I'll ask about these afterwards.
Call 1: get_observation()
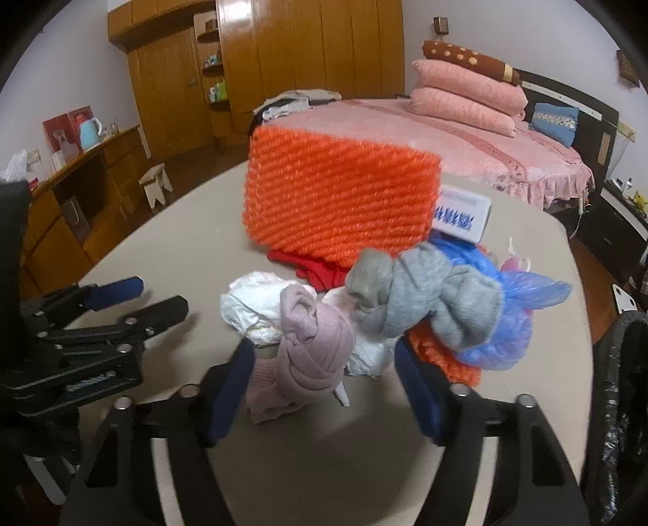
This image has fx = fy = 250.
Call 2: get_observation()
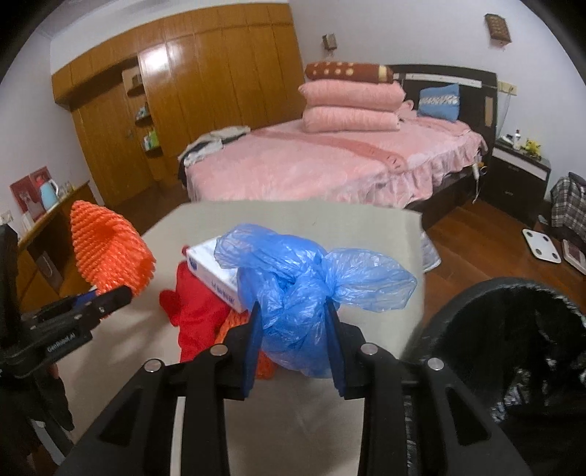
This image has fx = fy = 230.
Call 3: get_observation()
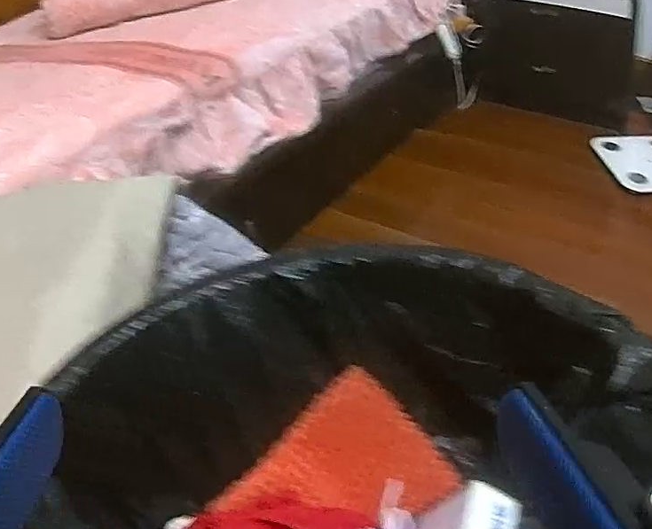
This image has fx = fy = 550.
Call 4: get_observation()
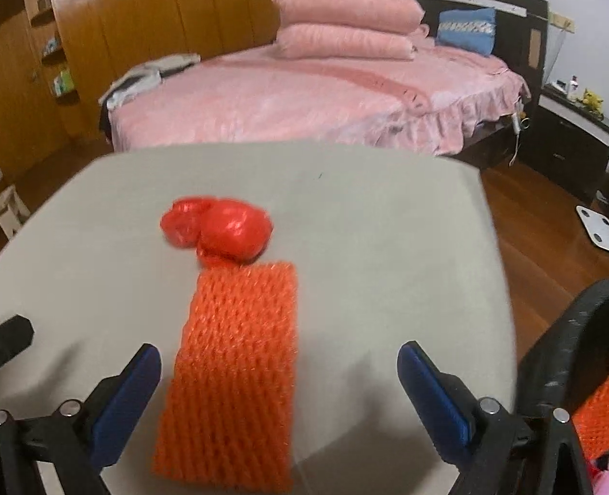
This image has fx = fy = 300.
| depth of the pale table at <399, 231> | 22.0 cm |
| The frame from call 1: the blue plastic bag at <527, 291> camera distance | 11.8 cm |
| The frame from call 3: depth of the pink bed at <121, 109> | 80.8 cm |
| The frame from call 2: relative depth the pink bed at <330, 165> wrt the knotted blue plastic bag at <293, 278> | 61.8 cm |
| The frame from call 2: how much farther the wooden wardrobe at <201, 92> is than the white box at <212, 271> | 201.9 cm |
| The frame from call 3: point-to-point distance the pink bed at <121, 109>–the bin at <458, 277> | 69.1 cm |
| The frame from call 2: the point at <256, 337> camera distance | 9.4 cm |
